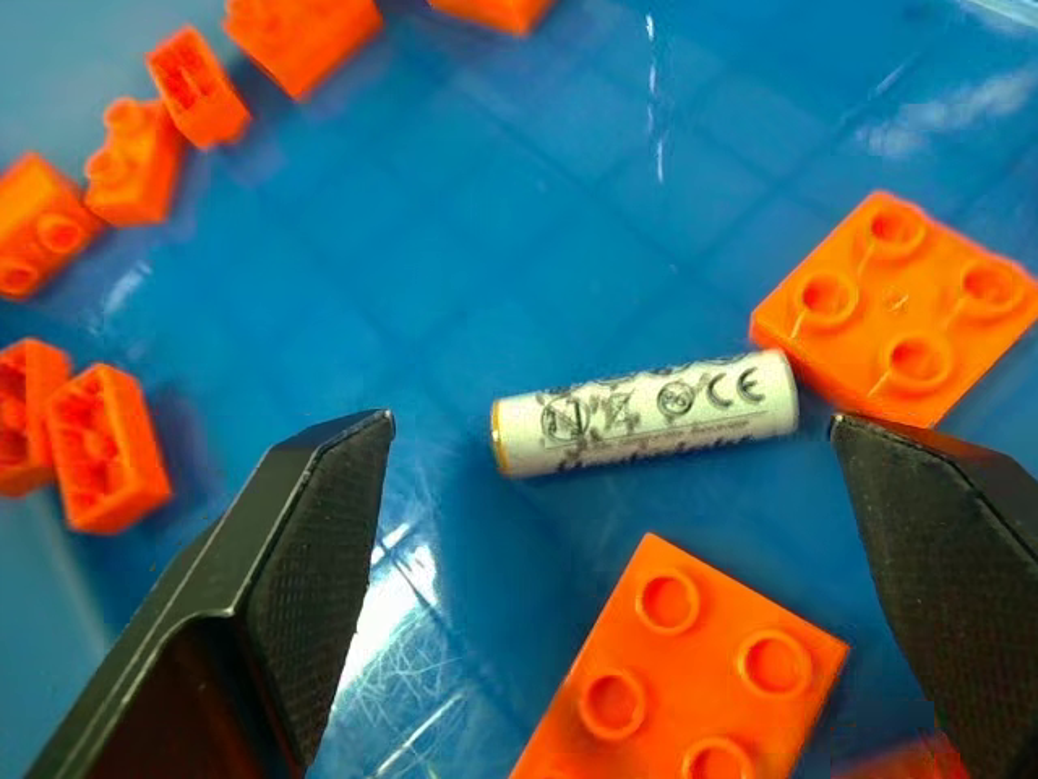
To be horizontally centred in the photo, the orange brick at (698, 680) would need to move left.
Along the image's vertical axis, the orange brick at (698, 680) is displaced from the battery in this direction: down.
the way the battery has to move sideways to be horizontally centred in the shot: left.
